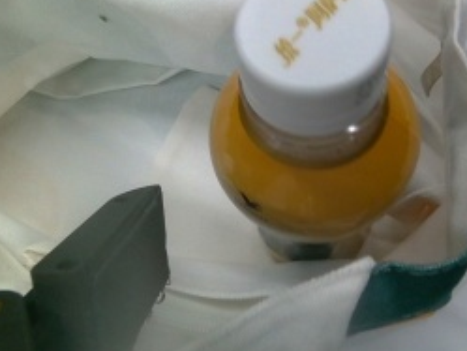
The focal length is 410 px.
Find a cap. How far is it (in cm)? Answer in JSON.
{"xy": [314, 29], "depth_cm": 7.3}
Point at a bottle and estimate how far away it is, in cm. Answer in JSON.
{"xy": [316, 122], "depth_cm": 7.9}
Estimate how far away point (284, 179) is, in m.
0.100
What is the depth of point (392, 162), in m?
0.103
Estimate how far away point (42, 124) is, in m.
0.259
